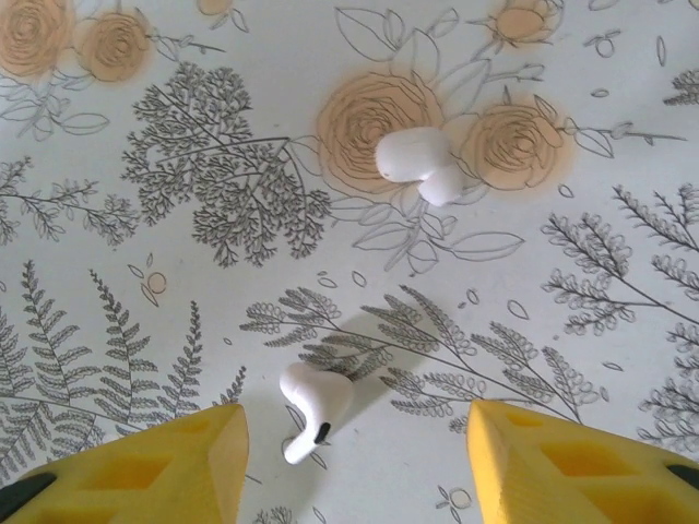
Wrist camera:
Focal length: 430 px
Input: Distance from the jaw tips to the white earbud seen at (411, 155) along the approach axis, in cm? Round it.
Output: About 5 cm
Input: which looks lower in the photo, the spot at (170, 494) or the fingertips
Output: The spot at (170, 494)
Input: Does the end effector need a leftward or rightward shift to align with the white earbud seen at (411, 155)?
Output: Right
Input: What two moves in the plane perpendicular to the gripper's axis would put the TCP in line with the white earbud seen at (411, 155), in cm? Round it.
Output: 2 cm to the right, 5 cm up
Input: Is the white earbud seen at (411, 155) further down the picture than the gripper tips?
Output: No
